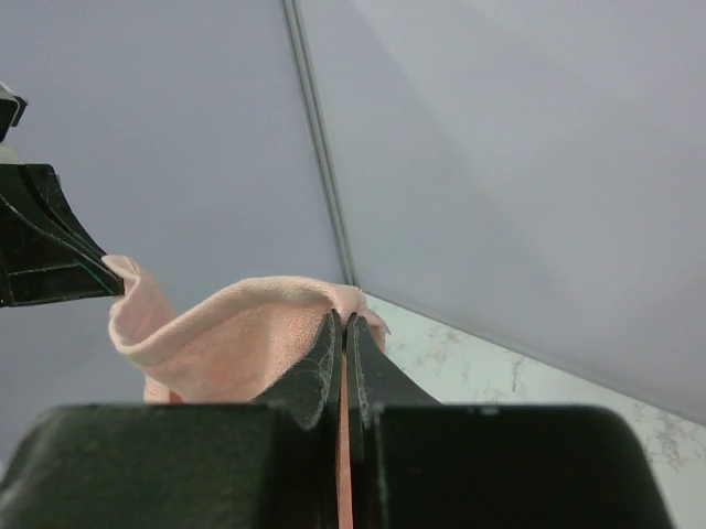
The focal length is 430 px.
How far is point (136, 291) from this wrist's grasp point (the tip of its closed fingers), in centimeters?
18.7

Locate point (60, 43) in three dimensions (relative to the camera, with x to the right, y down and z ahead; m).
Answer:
(-0.446, -0.341, 0.654)

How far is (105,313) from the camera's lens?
31.61 inches

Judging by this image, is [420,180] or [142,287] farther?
[420,180]

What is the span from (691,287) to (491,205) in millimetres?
331

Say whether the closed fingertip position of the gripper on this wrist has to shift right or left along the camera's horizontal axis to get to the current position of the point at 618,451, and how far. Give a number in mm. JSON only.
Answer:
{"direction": "right", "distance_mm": 22}

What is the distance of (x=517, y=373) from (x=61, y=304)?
0.866 meters

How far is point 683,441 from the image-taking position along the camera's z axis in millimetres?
688

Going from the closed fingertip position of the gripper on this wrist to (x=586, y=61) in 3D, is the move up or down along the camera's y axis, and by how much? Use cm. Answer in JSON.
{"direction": "up", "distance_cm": 30.3}

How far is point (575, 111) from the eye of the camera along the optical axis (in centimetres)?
62.8

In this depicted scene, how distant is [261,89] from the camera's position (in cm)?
91.3

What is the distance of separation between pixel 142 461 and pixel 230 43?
3.111ft

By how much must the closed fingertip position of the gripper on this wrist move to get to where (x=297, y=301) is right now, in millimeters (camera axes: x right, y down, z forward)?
(-19, -7, 16)

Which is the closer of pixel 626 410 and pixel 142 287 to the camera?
pixel 142 287

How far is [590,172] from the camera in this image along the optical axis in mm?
654

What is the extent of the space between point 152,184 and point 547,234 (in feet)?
2.382

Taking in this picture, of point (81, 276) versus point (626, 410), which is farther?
point (626, 410)

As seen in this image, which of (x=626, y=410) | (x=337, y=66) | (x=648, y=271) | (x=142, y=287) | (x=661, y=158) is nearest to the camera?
(x=142, y=287)

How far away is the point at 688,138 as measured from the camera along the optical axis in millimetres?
551

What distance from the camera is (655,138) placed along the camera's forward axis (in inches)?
22.66

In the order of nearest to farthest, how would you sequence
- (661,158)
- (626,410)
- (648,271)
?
1. (661,158)
2. (648,271)
3. (626,410)

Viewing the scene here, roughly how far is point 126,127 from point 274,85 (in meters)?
0.326

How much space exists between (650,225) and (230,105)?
2.549 ft

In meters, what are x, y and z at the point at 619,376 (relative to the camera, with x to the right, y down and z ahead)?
(0.498, 0.206, 0.792)

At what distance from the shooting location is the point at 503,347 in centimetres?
93.6

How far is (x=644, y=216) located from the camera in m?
0.632

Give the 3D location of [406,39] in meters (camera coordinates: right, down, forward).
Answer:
(0.098, -0.402, 0.760)
